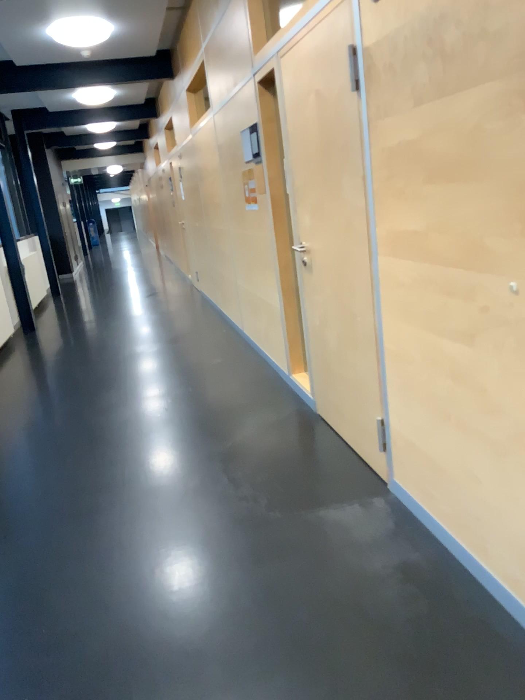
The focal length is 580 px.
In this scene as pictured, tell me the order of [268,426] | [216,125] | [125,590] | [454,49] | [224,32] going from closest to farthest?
1. [454,49]
2. [125,590]
3. [268,426]
4. [224,32]
5. [216,125]

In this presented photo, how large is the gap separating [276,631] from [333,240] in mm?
1672

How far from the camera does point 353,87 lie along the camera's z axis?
2.20 meters

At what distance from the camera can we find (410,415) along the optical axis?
2.28 m

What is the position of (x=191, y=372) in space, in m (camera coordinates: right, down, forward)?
(-0.57, 0.24, 4.68)

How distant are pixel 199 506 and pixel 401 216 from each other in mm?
1566

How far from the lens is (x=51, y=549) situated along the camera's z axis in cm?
246

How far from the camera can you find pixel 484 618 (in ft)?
5.91

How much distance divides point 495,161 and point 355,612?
1440 mm

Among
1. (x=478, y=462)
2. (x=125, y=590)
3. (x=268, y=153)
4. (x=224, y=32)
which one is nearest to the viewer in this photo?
(x=478, y=462)

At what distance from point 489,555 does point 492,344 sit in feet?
2.38

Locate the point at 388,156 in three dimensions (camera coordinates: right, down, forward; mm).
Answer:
(451, -663, 2049)

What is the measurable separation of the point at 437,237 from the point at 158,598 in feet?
5.17

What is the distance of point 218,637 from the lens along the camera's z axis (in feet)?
6.08

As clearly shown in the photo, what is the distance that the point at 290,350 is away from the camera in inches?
153

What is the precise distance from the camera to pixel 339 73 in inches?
91.1

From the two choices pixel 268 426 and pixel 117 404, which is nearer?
pixel 268 426

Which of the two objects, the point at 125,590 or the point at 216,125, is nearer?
the point at 125,590

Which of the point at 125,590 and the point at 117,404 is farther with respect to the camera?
the point at 117,404

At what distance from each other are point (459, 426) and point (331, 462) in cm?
110

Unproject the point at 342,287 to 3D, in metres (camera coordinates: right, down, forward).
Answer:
(0.38, -0.26, 2.74)

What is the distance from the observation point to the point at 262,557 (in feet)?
7.31

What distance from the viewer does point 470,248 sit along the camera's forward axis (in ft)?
5.44
